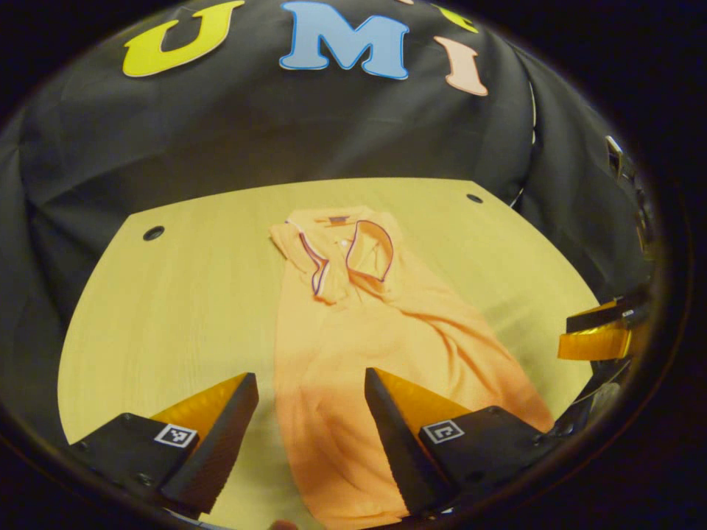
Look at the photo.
Query: Which has the larger depth value, the orange polo shirt at (367,331) or pixel (262,286)?
Result: pixel (262,286)
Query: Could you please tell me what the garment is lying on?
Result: A light wood-look table.
Query: From the camera's point of view, which is nearer: pixel (423,128) or pixel (225,369)?
Result: pixel (225,369)
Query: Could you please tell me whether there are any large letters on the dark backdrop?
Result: Yes, there are.
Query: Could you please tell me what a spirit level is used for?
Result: A spirit level is used to check whether a surface is perfectly horizontal or vertical.
Query: The orange polo shirt at (367,331) is how far from pixel (308,218)? Measure in millimeters. Digits only.
Result: 283
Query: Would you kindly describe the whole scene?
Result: A fisheye view shows an orange collared shirt lying on a light wood-look table, with two gripper fingers reaching in from the bottom. Behind the table hangs a dark cloth with large colourful letters on it. Another black and orange device is visible at the right edge.
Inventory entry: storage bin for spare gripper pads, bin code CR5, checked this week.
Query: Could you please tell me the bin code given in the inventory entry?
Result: CR5
Query: Determine whether the wooden table at (183,294) is positioned farther from the camera than pixel (434,150). Write 1 for yes and 0 for no.
Result: 0
